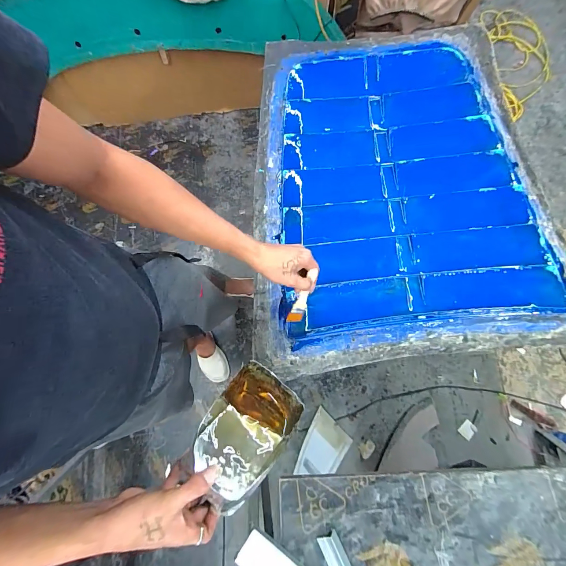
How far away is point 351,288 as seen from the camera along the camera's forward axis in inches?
25.26

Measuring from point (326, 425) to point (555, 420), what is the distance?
3.209 feet

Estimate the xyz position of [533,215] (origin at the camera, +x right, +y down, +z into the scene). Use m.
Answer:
(0.540, -0.149, 0.657)

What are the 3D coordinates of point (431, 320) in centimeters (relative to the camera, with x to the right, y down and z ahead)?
(29.2, 7.2, 61.4)

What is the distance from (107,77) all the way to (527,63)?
7.225 ft

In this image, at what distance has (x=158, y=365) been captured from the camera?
495 millimetres

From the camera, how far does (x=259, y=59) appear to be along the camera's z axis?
4.139ft

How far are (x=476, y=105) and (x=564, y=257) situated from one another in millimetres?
391

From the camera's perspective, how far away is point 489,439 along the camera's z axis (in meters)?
1.336

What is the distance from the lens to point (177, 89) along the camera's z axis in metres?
1.403

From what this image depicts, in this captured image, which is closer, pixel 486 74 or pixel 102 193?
pixel 102 193

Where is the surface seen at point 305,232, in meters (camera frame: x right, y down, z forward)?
(0.049, -0.114, 0.667)

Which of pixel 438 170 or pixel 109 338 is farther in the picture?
pixel 438 170

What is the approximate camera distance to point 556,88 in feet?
5.413

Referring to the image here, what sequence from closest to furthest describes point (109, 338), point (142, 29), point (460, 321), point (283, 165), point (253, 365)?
1. point (109, 338)
2. point (253, 365)
3. point (460, 321)
4. point (283, 165)
5. point (142, 29)

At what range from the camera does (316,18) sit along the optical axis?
3.493ft

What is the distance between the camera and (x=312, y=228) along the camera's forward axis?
2.190 feet

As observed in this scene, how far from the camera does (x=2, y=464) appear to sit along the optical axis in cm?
23.6

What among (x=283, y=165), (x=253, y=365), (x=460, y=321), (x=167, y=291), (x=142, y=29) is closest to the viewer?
(x=253, y=365)

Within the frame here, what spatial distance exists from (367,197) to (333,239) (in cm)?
12.8

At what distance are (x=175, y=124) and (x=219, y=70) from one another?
388mm

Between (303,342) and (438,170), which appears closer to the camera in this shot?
(303,342)

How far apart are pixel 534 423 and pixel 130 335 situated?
5.517 ft
